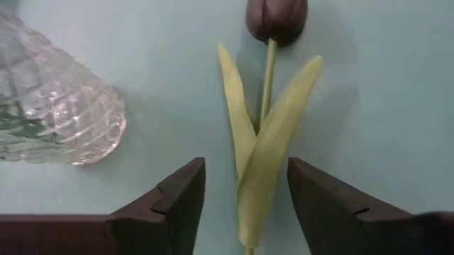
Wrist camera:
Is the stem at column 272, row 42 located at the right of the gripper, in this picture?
yes

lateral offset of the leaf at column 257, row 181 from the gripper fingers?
right by 0.4 centimetres

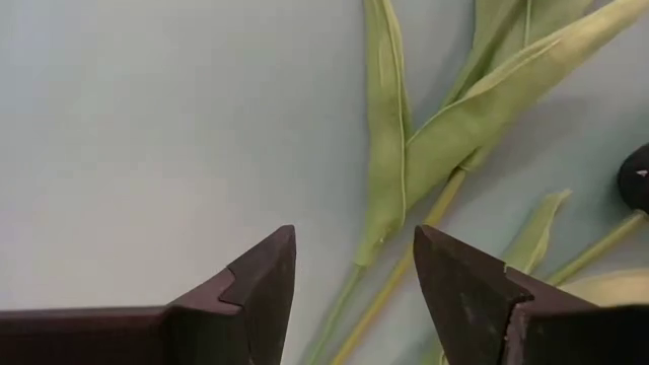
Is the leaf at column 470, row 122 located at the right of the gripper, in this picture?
yes

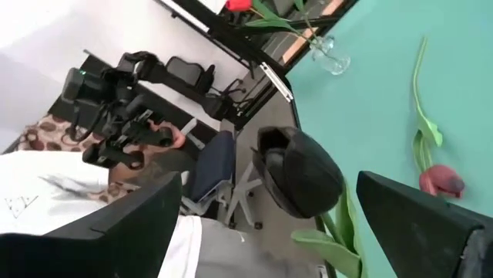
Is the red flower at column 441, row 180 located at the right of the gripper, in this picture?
yes

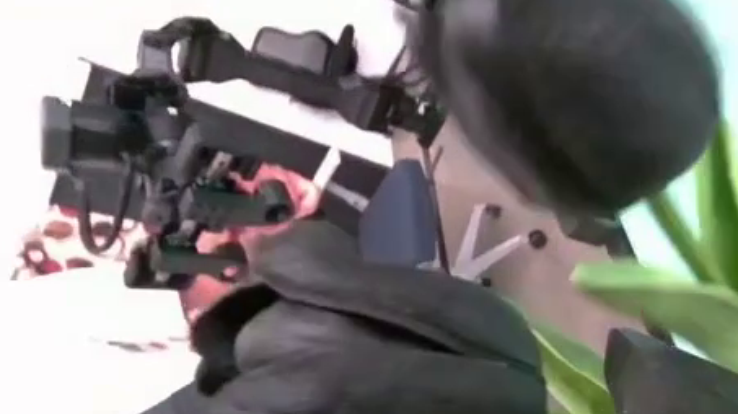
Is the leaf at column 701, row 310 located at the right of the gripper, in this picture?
yes

